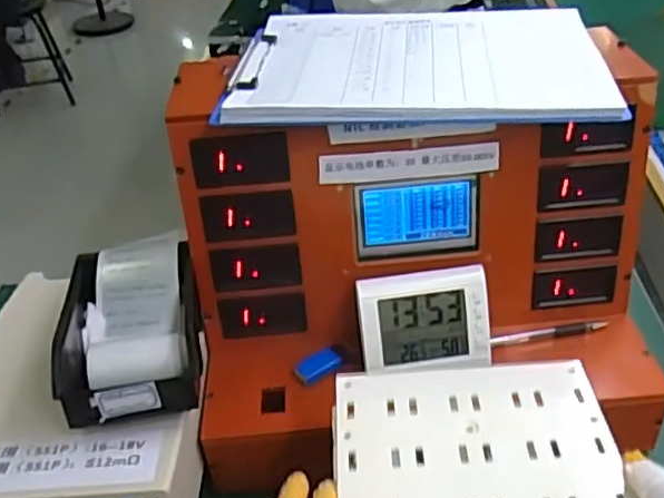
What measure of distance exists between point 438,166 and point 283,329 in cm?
20.7

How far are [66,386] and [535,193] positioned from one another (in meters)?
0.41

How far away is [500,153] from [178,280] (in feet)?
0.99

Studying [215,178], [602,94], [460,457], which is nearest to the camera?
[460,457]

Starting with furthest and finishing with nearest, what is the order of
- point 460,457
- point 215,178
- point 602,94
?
point 215,178 → point 602,94 → point 460,457

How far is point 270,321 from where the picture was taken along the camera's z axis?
2.122 ft

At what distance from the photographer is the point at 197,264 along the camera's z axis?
618 mm

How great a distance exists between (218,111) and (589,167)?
31.6 centimetres

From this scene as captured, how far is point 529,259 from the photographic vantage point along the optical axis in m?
0.62

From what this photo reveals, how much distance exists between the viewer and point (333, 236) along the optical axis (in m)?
0.61

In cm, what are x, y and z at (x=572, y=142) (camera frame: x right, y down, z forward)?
(20.1, -9.0, 57.7)

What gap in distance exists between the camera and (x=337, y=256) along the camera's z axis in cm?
61.9

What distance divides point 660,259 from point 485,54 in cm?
46.6

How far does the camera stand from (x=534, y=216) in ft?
1.99

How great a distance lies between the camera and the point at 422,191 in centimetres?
60.0

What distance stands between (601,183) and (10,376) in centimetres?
53.9

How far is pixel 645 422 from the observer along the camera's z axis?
0.60 m

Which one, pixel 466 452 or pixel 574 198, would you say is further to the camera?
pixel 574 198

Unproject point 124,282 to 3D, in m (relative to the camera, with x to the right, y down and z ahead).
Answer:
(-0.185, 0.030, 0.621)

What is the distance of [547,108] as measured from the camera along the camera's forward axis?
513 mm

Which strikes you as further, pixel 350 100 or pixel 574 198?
pixel 574 198

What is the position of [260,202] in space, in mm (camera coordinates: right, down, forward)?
(-61, -40, 591)

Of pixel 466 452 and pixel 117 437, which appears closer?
pixel 466 452
